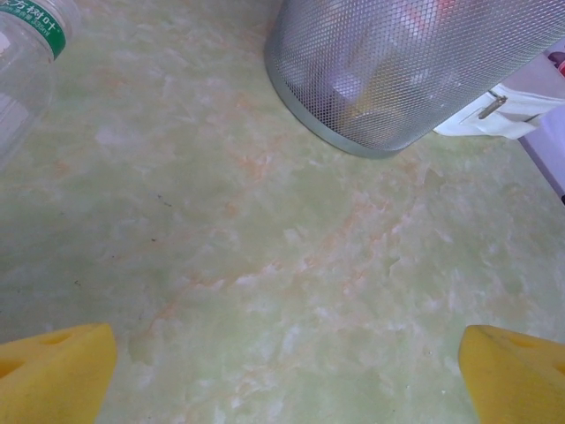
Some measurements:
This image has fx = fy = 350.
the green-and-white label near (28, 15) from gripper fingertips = 26 cm
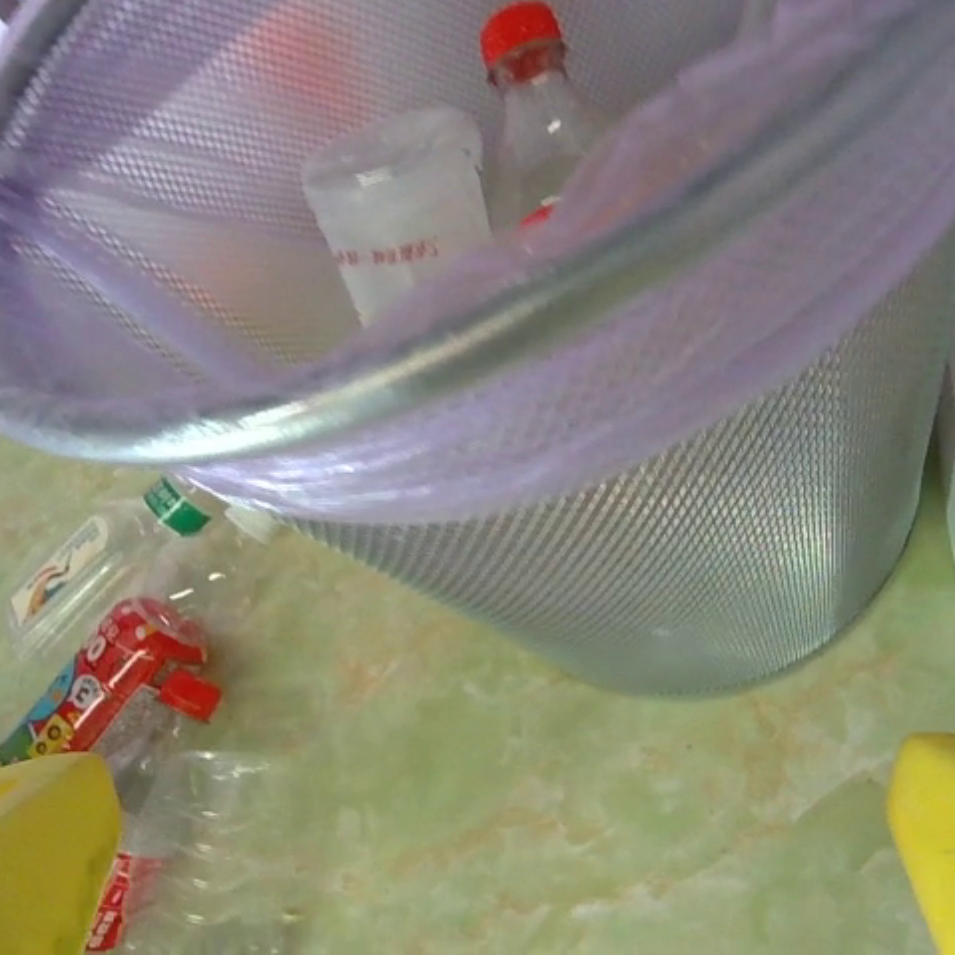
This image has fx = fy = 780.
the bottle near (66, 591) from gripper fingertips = 44 cm
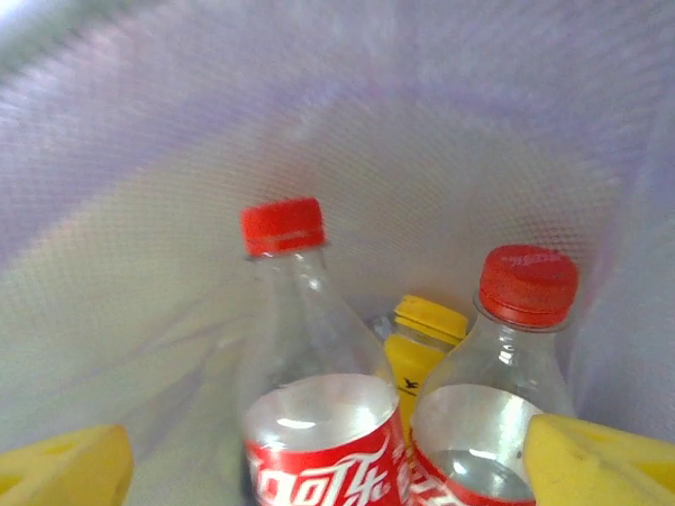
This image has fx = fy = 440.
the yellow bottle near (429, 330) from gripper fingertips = 17 cm
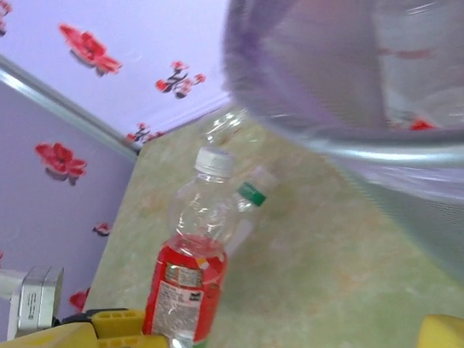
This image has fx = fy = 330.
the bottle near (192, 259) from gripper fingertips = 19 cm
